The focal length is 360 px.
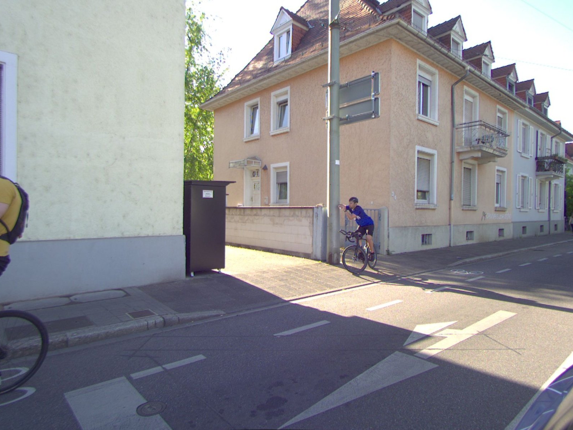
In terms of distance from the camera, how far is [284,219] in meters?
11.1

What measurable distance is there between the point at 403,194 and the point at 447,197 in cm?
341

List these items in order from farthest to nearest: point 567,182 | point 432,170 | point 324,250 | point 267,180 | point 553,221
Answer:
point 567,182
point 553,221
point 267,180
point 432,170
point 324,250

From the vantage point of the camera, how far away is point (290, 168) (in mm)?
15896

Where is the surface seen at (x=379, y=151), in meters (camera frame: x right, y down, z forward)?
(3.23, -2.14, 12.56)

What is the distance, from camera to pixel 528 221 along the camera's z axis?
2240 cm

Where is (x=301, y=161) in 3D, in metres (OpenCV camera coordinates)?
(0.64, -2.21, 15.37)

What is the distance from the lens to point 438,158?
47.5 feet

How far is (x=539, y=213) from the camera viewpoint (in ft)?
79.2

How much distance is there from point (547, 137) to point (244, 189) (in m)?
22.0

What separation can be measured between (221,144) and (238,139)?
5.49ft

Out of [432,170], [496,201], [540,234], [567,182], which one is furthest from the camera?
[567,182]

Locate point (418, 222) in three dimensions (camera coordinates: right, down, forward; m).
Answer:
(4.94, 0.28, 13.56)

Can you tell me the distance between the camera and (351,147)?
1344cm

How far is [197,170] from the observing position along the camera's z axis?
29433 mm

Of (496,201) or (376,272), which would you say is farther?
(496,201)

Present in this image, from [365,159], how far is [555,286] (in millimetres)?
6899

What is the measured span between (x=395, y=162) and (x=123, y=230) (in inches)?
365

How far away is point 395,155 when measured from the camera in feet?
40.6

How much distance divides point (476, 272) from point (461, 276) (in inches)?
36.2

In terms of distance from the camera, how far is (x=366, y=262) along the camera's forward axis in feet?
29.3

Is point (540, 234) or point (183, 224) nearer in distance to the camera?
point (183, 224)
